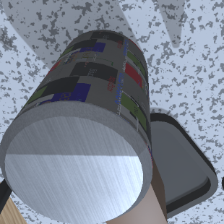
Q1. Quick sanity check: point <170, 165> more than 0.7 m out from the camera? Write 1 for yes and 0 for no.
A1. 0

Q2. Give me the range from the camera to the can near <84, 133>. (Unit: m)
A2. Looks like 0.117 m.

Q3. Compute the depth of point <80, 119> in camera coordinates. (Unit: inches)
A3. The camera is 4.5 in from point <80, 119>.

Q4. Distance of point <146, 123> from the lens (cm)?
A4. About 13.8 cm.

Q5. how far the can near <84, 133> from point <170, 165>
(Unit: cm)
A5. approx 16.7 cm

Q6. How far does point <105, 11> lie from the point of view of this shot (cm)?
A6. Maybe 21.4 cm.

